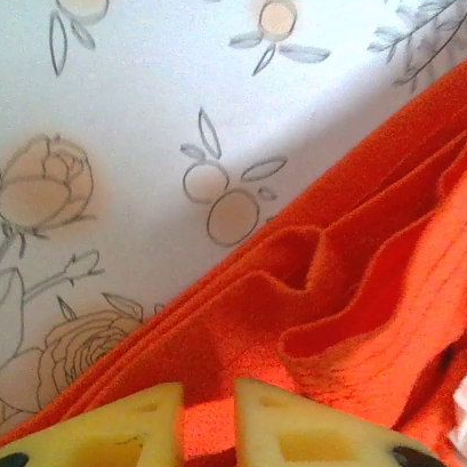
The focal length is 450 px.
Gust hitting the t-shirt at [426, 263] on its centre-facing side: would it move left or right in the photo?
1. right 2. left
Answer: 1
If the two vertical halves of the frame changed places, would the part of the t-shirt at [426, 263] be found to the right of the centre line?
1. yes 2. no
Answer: 2
